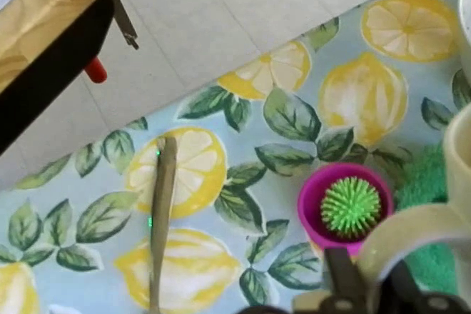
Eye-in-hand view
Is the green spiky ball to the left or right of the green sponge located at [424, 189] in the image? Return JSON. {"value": "left"}
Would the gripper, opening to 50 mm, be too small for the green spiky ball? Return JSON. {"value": false}
